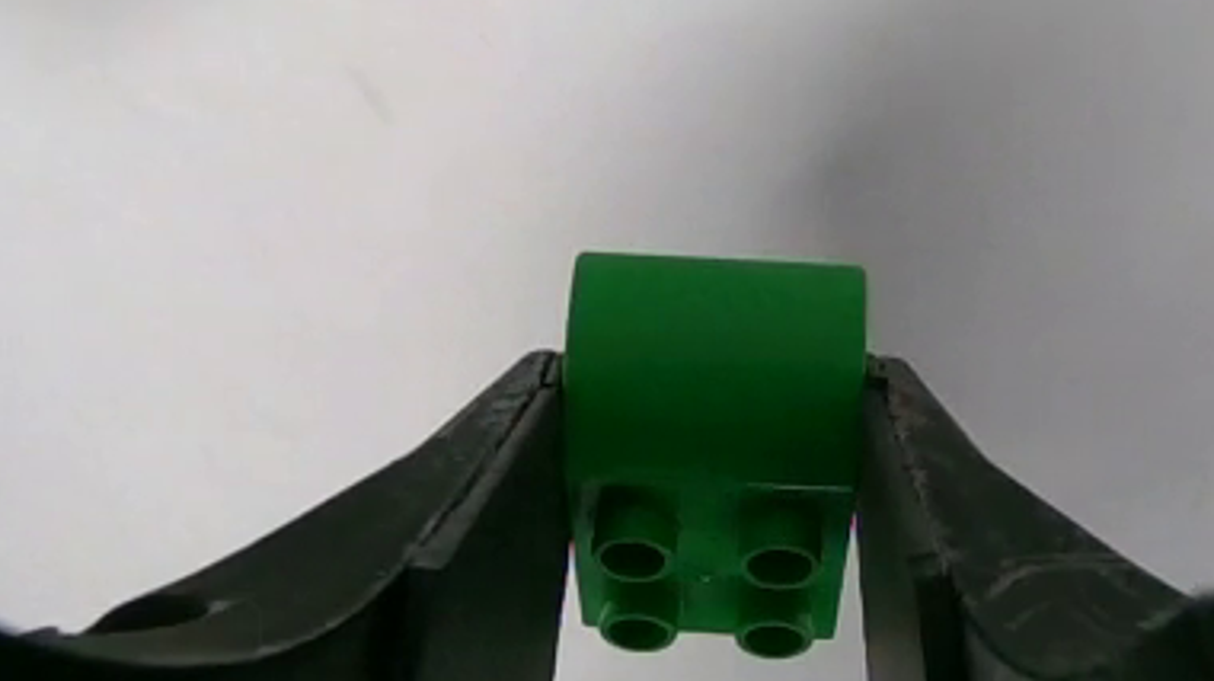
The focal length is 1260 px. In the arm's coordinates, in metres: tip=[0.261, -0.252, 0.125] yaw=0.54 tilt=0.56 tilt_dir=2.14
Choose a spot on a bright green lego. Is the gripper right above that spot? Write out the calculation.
Bright green lego: pixel (717, 423)
Where the gripper would land: (717, 383)
Gap right in the picture ≈ 0.001 m
Gap up in the picture ≈ 0.001 m
Picture right, in the arm's axes = (cos(yaw), sin(yaw)) = (cos(0.54), sin(0.54)) = (0.858, 0.514)
Picture up, in the arm's axes = (-sin(yaw), cos(yaw)) = (-0.514, 0.858)
Move = gap right * picture right + gap up * picture up = 0.001 * (0.858, 0.514) + 0.001 * (-0.514, 0.858) = (0.000, 0.001) m
Target = tip + move = (0.261, -0.252) + (0.000, 0.001) = (0.261, -0.251) m
Length of the move = sqrt(0.000^2 + 0.001^2) = 0.001 m
Lined up (within 0.02 m)? 0.001 < 0.02, so yes
